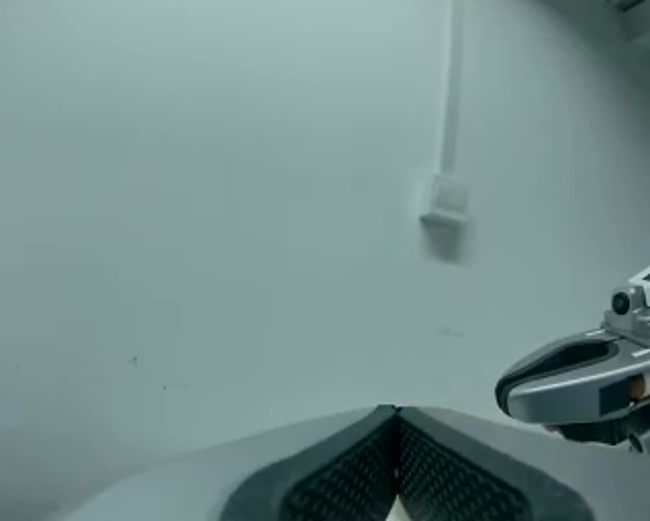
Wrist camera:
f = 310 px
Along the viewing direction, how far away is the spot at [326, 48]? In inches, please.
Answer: 22.6
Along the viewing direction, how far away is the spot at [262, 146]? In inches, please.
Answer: 21.6
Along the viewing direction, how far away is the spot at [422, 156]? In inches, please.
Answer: 23.6
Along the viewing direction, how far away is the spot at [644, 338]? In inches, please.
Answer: 5.4
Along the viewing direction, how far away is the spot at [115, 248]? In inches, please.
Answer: 19.8
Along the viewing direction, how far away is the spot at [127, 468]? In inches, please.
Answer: 19.0
